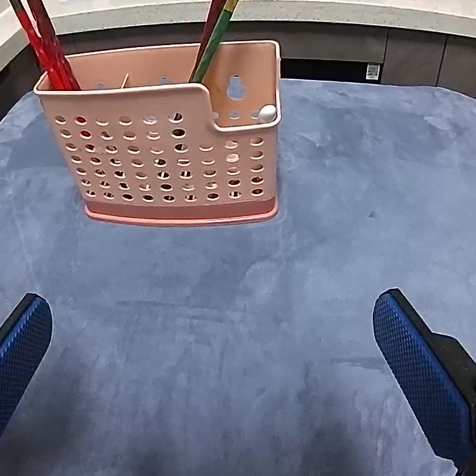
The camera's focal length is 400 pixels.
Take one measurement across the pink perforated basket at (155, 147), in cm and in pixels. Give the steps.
True size ≈ 15.8 cm
Edge pixels: (155, 46), (165, 225)
Size in pixels = sqrt((165 - 155)^2 + (225 - 46)^2) = 179 px
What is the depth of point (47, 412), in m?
0.246
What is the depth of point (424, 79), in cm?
67.7
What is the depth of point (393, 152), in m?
0.403
